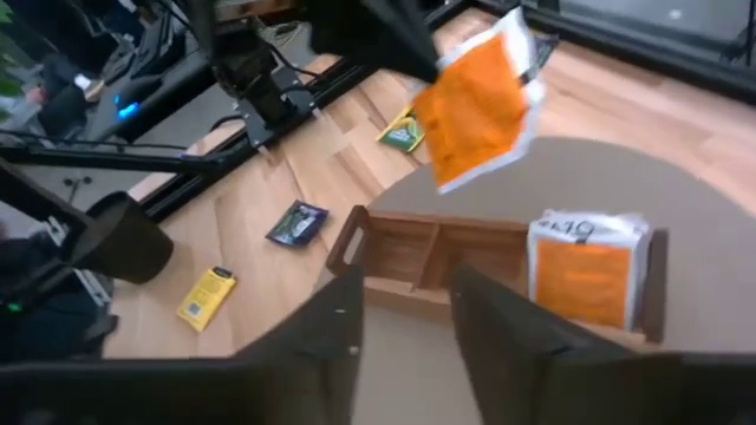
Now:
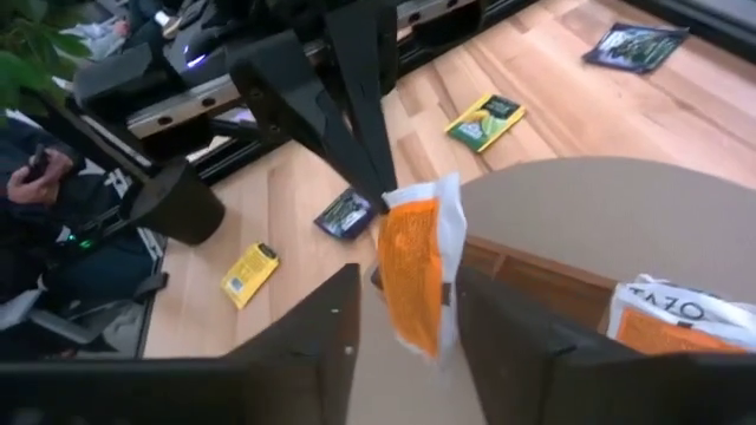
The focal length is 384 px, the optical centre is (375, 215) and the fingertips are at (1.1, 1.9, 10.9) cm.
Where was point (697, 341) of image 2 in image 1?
[593, 251]
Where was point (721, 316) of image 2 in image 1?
[605, 227]
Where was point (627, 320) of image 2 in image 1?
[542, 249]
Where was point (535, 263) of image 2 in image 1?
[463, 225]
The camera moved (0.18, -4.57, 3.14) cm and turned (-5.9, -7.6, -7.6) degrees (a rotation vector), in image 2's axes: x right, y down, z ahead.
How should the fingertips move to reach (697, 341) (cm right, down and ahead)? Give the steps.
In image 1: (593, 251)
Lens distortion: small
With the camera's turn undone = (593, 251) rotated by (5.9, 7.6, 7.6) degrees = (659, 247)
Disparity in y = 247 - 341 = -94 px
Pixels from centre = 247 - 215 = 32 px
Depth = (focal length * move down - pixels from centre * move ahead) / disparity = (384 * (-4.57) - 32 * 3.14) / (-94) = (-1754.88 - 100.48) / (-94) = -1855.36 / (-94) = 19.7 cm
Right of the camera: about 16.8 cm
Down from the camera: about 6.6 cm
From the fingertips = (right, down, depth) - fingertips = (16.8, 6.6, 19.7) - (1.1, 1.9, 10.9) = (15.7, 4.7, 8.8) cm
Would closing now pinch that exact spot? no
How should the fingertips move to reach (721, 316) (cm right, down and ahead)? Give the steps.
In image 1: (605, 227)
Lens distortion: small
With the camera's turn undone = (605, 227) rotated by (5.9, 7.6, 7.6) degrees = (679, 224)
Disparity in y = 224 - 316 = -92 px
Pixels from centre = 224 - 215 = 9 px
Depth = (focal length * move down - pixels from centre * move ahead) / disparity = (384 * (-4.57) - 9 * 3.14) / (-92) = (-1754.88 - 28.26) / (-92) = -1783.14 / (-92) = 19.4 cm
Right of the camera: about 17.7 cm
Down from the camera: about 5.2 cm
From the fingertips = (right, down, depth) - fingertips = (17.7, 5.2, 19.4) - (1.1, 1.9, 10.9) = (16.6, 3.3, 8.5) cm
Would closing now pinch that exact spot? no
